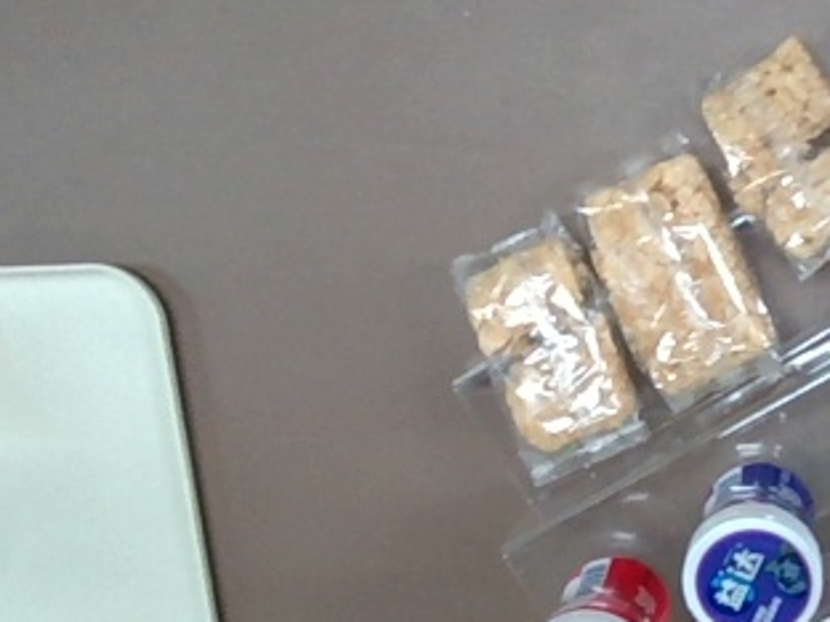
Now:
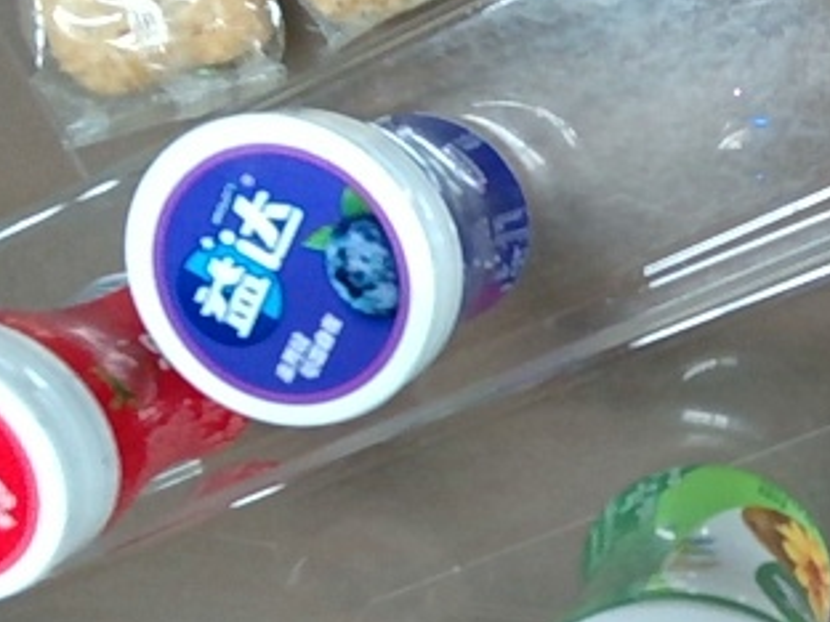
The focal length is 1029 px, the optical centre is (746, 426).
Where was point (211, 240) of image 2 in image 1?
[722, 571]
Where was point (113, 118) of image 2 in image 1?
[555, 463]
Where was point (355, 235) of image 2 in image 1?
[787, 562]
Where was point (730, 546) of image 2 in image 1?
out of view
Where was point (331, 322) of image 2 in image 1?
[776, 600]
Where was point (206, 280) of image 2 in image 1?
[719, 588]
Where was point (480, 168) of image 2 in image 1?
[795, 491]
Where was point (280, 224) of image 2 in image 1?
[754, 562]
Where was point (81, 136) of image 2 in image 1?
[540, 476]
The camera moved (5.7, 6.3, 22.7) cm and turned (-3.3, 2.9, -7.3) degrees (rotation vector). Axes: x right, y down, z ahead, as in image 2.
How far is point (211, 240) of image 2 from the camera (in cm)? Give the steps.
Same point in image 1: (722, 571)
Lens distortion: small
Corrected for the turn = (722, 571) rotated by (3.3, -2.9, 7.3) degrees = (656, 504)
Disparity in x = 656 - 211 = 445 px
Pixels from centre = 656 - 746 = -90 px
Depth = (focal length × move right - pixels from centre × move ahead) / disparity = (1029 × 5.7 - (-90) × 22.7) / 445 = (5865.3 - (-2043)) / 445 = 7908.3 / 445 = 17.8 cm
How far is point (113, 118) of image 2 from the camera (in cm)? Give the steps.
Same point in image 1: (555, 463)
Lens distortion: too large to triangulate
Depth by eye ≈ 28.9 cm
